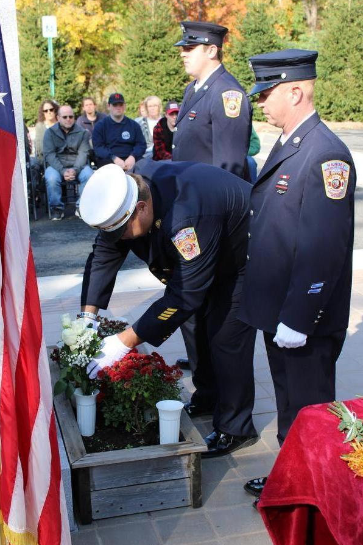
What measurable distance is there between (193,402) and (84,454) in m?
1.27

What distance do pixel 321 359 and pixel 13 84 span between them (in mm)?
1791

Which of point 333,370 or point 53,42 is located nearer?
point 333,370

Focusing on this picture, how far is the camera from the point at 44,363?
99.9 inches

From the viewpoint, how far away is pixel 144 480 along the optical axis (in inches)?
134

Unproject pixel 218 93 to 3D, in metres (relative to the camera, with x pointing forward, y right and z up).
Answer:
(4.74, 0.25, 1.18)

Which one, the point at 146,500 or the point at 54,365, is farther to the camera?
the point at 54,365

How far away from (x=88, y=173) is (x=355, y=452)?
8804 mm

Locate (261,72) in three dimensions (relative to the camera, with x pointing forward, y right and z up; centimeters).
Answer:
(318, 36, 88)

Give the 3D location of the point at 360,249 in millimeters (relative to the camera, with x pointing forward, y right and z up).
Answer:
(8446, 2102, 276)

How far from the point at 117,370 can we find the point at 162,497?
64cm

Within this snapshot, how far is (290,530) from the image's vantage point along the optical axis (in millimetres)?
2435

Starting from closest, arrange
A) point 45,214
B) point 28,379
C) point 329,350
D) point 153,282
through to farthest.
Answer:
point 28,379, point 329,350, point 153,282, point 45,214

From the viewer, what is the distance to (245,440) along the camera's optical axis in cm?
407

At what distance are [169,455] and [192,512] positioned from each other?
1.15 ft

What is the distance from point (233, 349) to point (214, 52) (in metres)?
2.16

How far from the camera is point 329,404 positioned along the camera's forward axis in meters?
2.46

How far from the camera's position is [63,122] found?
10.4 metres

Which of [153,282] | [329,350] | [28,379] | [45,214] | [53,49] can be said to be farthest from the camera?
[53,49]

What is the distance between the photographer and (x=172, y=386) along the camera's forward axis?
3638mm

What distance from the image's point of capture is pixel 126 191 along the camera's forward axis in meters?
3.11

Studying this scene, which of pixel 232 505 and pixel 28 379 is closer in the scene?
pixel 28 379

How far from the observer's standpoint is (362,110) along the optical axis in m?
24.6
